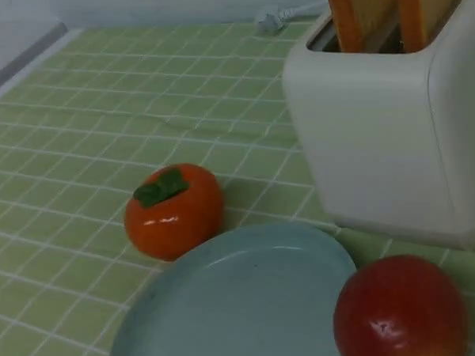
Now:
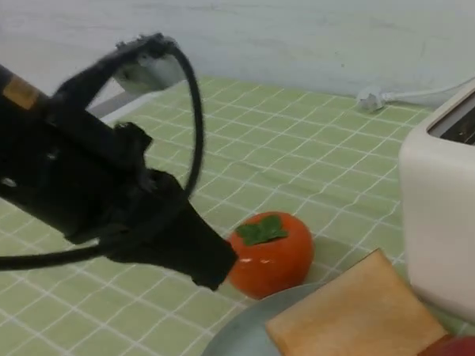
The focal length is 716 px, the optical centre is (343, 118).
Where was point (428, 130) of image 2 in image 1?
[309, 46]
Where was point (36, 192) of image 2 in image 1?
moved
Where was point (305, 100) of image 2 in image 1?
[202, 35]
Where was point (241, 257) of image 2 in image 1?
[143, 221]
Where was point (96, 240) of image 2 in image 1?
moved
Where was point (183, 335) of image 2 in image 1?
[99, 314]
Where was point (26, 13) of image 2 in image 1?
out of view
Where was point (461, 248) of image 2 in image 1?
[366, 165]
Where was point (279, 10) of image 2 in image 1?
out of view
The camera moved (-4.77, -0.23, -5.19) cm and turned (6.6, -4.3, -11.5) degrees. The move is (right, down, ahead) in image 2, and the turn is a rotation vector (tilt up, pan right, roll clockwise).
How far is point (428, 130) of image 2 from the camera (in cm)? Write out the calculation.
In image 1: (309, 46)
Lens distortion: small
Corrected for the turn = (309, 46) rotated by (-6.6, 4.3, 11.5) degrees = (369, 128)
Shift in x = 369 - 428 = -59 px
Pixels from centre = 369 - 343 = 26 px
Depth = (focal length · move right - pixels from centre · move ahead) / shift = (716 · (-4.77) - 26 · (-5.19)) / (-59) = (-3415.32 - (-134.94)) / (-59) = -3280.38 / (-59) = 55.6 cm
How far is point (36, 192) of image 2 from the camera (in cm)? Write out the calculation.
In image 1: it moved, so can't triangulate
Depth by eye ≈ 38.8 cm
